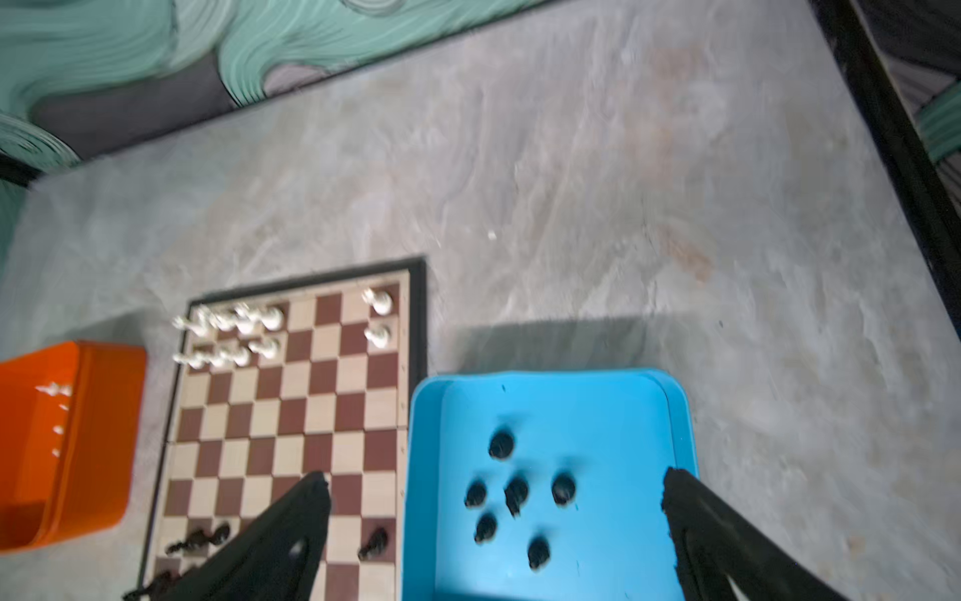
If a crop box centered on the white pawn near (378, 299) were slid until it was centered on the black pawn near (538, 552), would it slide right or left?
=> Right
If a push sent the black pawn near (538, 552) sliding away from the white pawn near (378, 299), which direction would it head from the camera's viewpoint, right or left?
=> Right
Which of the black pawn near (538, 552) or the white pawn near (378, 299) leaves more empty space between itself and the bottom of the image?
=> The white pawn
